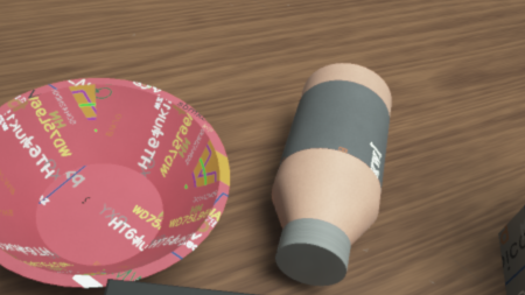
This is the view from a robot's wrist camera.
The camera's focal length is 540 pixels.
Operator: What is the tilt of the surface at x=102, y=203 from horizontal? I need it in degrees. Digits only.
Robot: 0
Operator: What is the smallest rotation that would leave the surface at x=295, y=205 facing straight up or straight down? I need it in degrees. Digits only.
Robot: 57
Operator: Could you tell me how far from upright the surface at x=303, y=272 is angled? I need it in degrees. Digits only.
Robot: 0
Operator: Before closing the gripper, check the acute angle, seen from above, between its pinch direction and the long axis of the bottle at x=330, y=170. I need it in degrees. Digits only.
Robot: 77
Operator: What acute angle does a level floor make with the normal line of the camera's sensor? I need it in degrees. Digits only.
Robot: 46
